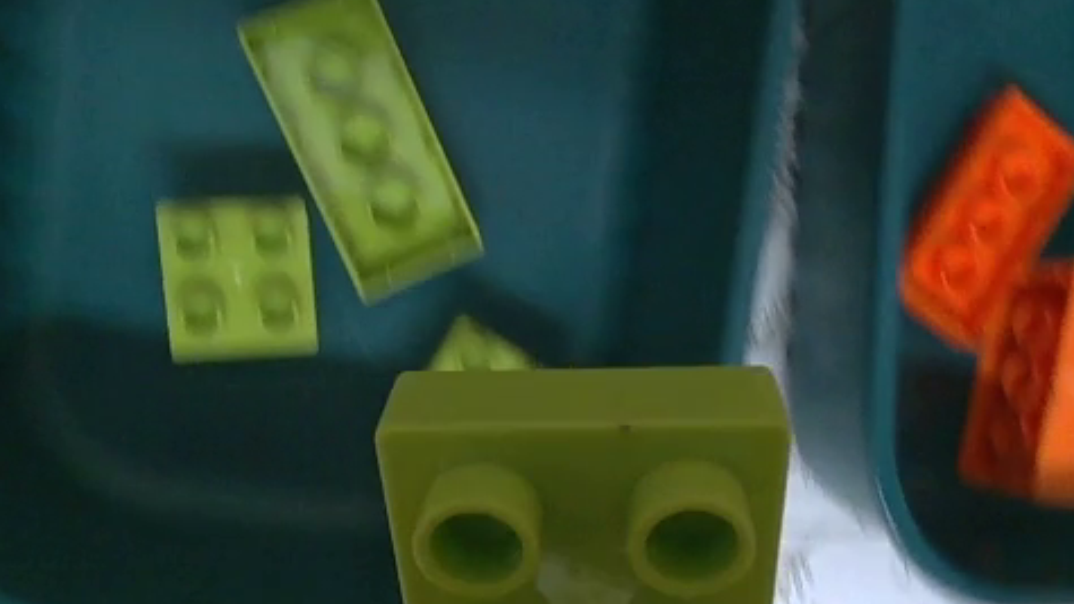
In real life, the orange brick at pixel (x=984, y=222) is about 6.6 cm long.
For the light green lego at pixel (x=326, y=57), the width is 3.1 cm.
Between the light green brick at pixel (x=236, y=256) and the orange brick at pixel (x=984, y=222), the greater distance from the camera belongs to the orange brick.
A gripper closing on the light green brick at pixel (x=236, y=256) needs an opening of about 3.1 cm.
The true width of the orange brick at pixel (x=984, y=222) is 3.5 cm.
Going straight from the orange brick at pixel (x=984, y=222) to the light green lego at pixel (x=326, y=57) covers 18.1 cm.
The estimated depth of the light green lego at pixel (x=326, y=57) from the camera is 19.7 cm.
